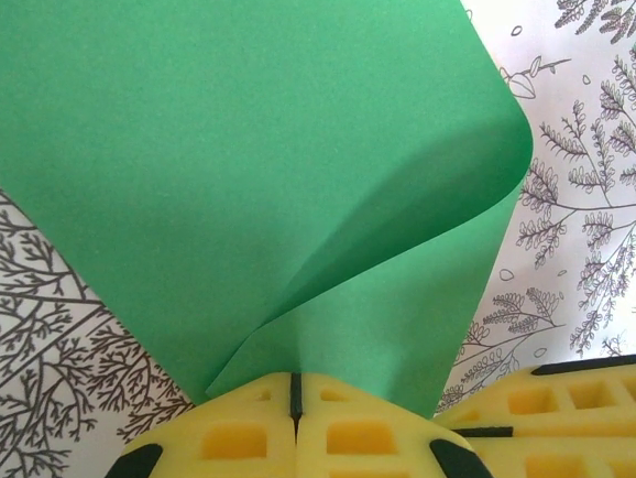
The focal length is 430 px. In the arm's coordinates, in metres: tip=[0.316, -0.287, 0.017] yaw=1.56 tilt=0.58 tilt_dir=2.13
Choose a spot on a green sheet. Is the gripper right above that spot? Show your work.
Green sheet: pixel (275, 162)
Where the gripper would land: (290, 389)
Error right in the image ~ -0.004 m
Error up in the image ~ 0.050 m
Image right, in the arm's axes = (cos(yaw), sin(yaw)) = (cos(1.56), sin(1.56)) = (0.011, 1.000)
Image up, in the arm's axes = (-sin(yaw), cos(yaw)) = (-1.000, 0.011)
Move = error right * image right + error up * image up = -0.004 * (0.011, 1.000) + 0.050 * (-1.000, 0.011) = (-0.050, -0.003) m
Target = tip + move = (0.316, -0.287) + (-0.050, -0.003) = (0.266, -0.290) m
Length of the move = sqrt((-0.050)**2 + (-0.003)**2) = 0.050 m
Lined up (within 0.02 m)? 0.050 >= 0.02, so no
